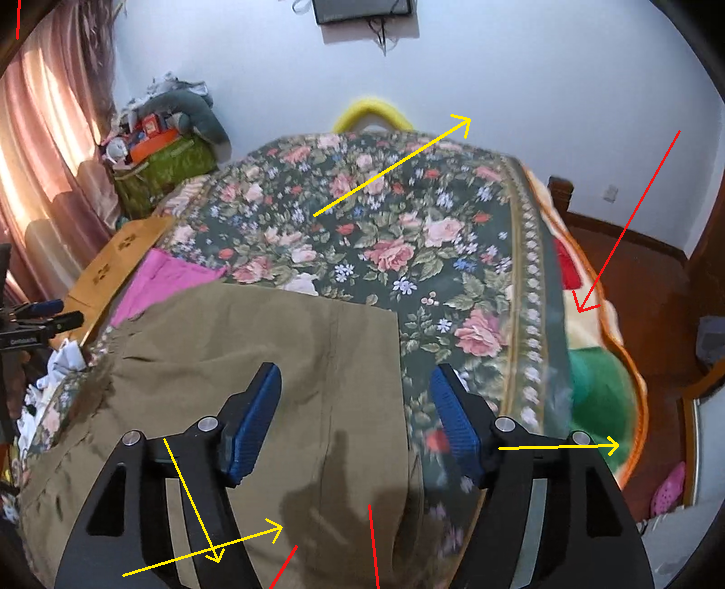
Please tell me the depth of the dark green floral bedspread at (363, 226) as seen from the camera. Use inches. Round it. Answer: About 15in.
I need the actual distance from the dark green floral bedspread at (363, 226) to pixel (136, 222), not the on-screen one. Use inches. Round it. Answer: About 34in.
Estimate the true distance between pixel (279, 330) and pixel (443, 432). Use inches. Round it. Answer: About 7in.
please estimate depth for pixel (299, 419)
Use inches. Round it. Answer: About 8in.
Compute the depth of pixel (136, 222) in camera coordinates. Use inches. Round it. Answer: About 28in.
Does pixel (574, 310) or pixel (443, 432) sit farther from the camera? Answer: Pixel (574, 310).
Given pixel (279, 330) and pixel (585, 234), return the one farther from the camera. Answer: Pixel (585, 234).
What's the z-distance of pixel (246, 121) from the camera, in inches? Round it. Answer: About 48in.
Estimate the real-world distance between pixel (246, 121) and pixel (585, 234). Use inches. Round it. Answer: About 77in.
